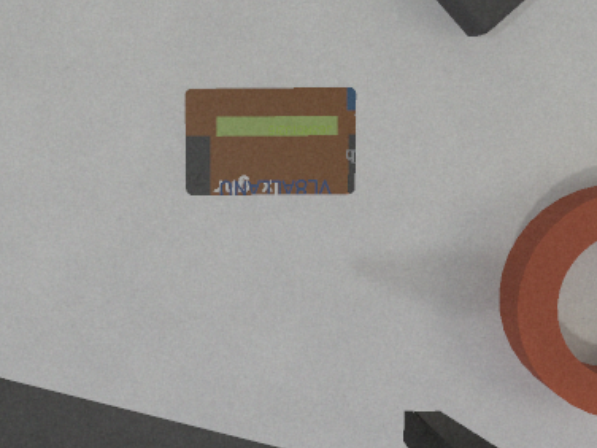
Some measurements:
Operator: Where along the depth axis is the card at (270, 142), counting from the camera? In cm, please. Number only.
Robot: 39.3
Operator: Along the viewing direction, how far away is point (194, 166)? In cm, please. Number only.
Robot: 39.0
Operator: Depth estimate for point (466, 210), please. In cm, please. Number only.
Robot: 41.1
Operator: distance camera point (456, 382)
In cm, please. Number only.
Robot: 42.3
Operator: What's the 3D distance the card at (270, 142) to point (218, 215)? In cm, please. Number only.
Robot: 4.6
